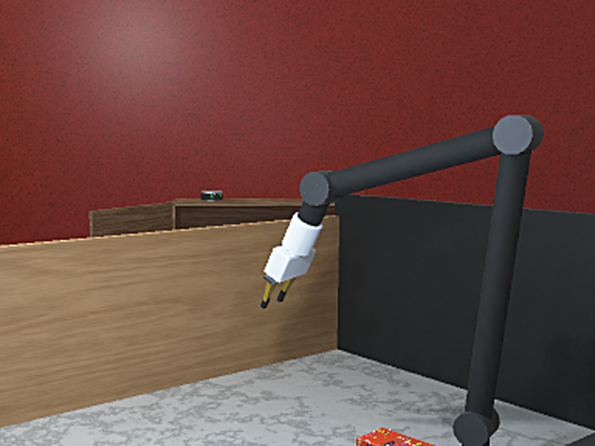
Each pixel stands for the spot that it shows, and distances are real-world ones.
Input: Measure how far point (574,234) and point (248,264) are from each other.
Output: A string stretched from point (574,234) to point (248,264) would measure 0.79 m.
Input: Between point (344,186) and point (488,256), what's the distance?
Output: The direct distance between point (344,186) and point (488,256) works out to 0.28 m.
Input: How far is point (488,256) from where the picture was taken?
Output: The camera is separated from point (488,256) by 1.26 m.
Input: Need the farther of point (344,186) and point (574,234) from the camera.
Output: From the camera's viewpoint, the farther of point (344,186) and point (574,234) is point (574,234).
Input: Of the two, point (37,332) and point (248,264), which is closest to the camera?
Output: Of point (37,332) and point (248,264), nearest the camera position is point (37,332).
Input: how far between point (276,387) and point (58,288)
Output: Going straight from point (276,387) to point (58,288) covers 0.59 m.
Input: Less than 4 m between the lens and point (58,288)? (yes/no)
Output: Yes.
